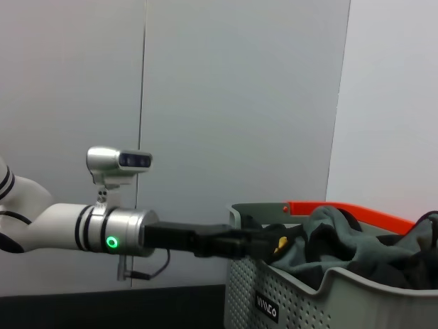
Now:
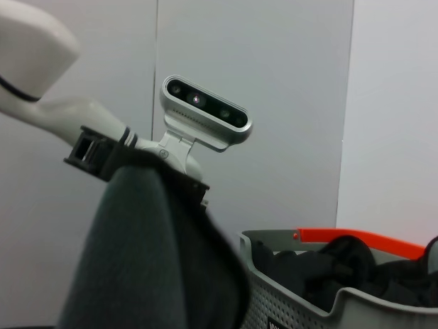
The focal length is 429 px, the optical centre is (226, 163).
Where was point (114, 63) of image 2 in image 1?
[101, 27]
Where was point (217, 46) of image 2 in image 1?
[209, 11]
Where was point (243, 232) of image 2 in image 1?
[233, 206]
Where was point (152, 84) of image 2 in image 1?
[141, 50]
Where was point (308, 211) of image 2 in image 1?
[298, 183]
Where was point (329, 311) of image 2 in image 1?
[316, 289]
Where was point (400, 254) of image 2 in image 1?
[388, 228]
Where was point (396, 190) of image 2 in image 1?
[388, 165]
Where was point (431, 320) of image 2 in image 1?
[419, 302]
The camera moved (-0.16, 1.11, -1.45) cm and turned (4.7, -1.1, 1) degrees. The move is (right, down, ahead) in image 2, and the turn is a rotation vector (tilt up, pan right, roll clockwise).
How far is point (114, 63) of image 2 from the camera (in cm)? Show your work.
Same point in image 1: (101, 27)
Lens distortion: small
Corrected for the turn = (101, 27) rotated by (-4.7, 1.1, -1) degrees = (111, 67)
Disparity in y = 67 - 63 = 4 px, too small to triangulate
Depth: about 75.4 cm
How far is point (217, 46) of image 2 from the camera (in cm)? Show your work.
Same point in image 1: (209, 11)
Lens distortion: small
Corrected for the turn = (209, 11) rotated by (-4.7, 1.1, -1) degrees = (215, 50)
Disparity in y = 50 - 46 = 4 px, too small to triangulate
Depth: about 81.4 cm
